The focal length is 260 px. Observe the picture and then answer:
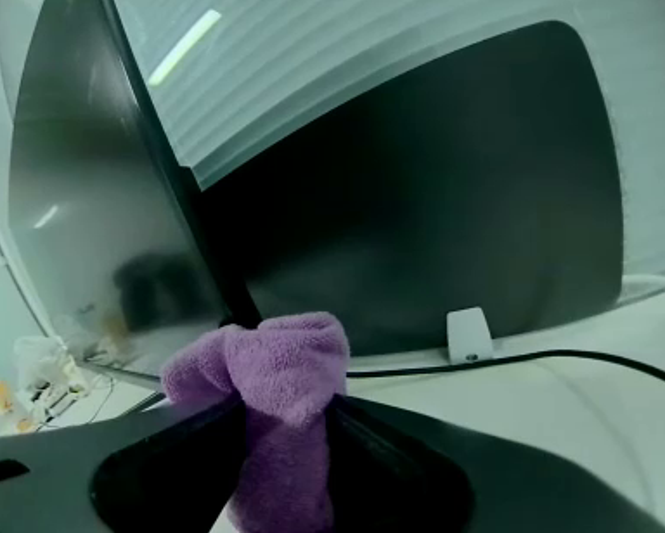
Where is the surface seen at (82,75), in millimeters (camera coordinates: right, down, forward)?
(-138, -112, 88)

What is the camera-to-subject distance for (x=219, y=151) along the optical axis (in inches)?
10.90

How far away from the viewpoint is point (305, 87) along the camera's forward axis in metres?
0.221

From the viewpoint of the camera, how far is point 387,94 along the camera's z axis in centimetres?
17.8

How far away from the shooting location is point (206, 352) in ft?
0.310

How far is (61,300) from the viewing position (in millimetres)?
244

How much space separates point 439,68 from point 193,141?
0.281m

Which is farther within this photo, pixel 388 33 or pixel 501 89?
pixel 388 33

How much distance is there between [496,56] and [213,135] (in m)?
0.286

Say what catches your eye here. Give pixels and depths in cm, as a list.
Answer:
- cloth (272, 419): 8.3 cm
- screen (106, 194): 11.7 cm

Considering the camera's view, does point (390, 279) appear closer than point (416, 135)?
No

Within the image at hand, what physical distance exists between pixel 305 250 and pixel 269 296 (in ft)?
0.268

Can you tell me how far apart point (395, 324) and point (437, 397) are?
79mm

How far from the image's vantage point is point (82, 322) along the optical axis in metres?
0.235

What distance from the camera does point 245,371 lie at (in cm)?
8.8

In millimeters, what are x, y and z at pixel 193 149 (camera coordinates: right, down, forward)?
(-173, -150, 286)

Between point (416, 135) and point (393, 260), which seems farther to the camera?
point (393, 260)

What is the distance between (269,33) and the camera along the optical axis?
20.4 cm
